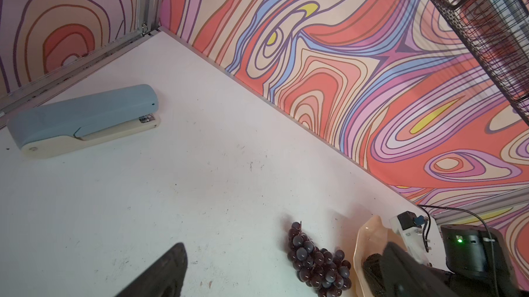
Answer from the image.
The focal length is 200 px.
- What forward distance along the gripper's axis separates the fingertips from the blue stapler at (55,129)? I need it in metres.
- around 0.145 m
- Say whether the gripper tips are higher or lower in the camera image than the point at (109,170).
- lower
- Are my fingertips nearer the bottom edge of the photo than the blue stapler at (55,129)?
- yes
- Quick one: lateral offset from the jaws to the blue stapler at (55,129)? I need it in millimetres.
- 257 mm to the left
